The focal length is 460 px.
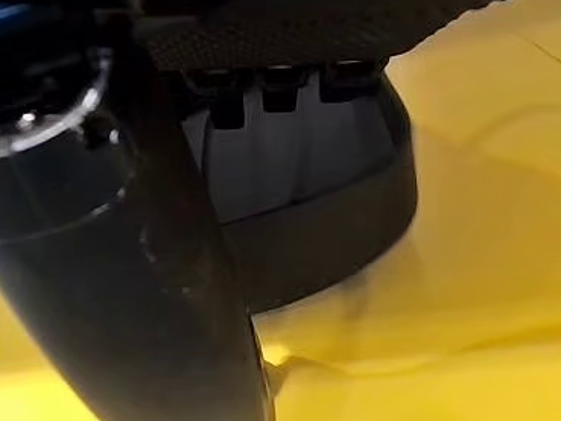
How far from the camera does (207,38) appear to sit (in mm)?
67

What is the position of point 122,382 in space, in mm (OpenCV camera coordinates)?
(-23, 25, 63)

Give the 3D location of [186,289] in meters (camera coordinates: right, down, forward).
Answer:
(-0.013, 0.011, 0.062)

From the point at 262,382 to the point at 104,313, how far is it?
35 millimetres

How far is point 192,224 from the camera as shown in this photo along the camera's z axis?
62mm

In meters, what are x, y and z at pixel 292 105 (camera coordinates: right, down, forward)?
(0.003, -0.028, 0.126)

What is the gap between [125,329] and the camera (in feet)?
0.192

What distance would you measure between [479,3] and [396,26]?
1.1 cm

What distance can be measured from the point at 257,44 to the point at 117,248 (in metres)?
0.037

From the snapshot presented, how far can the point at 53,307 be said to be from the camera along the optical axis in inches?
2.16

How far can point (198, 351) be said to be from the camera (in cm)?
6.6

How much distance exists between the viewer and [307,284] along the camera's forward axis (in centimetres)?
15.8

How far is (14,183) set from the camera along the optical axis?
4.7 centimetres

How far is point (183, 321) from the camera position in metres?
0.063

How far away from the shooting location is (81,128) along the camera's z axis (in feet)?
0.159

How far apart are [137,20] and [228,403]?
0.192ft

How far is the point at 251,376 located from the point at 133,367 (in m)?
0.022

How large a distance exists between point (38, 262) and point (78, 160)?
1.3 cm
